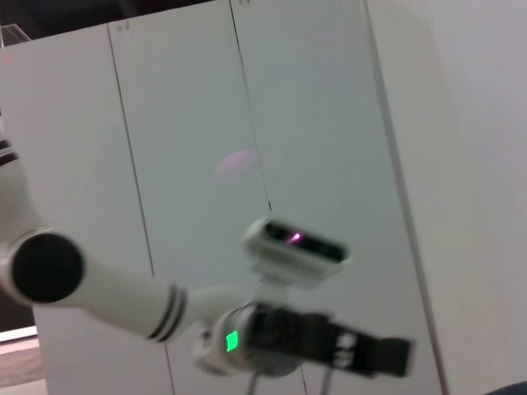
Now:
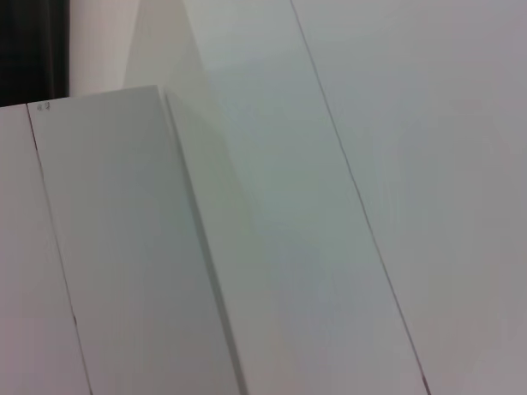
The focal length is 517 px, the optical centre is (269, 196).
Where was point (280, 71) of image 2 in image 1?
out of view
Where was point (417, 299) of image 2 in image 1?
out of view
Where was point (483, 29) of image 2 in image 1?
out of view
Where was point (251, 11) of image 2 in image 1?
out of view
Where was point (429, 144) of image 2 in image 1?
out of view
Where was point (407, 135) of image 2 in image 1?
out of view
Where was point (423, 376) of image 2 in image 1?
out of view
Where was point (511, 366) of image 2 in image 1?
out of view
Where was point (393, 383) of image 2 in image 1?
out of view
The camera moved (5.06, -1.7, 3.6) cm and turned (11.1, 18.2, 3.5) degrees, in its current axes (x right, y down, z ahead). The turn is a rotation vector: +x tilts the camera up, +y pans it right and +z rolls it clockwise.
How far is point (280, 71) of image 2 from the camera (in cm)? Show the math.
In image 1: out of view, so can't triangulate
Estimated depth ≈ 71.9 cm
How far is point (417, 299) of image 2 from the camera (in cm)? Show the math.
In image 1: out of view, so can't triangulate
Estimated depth ≈ 57.4 cm
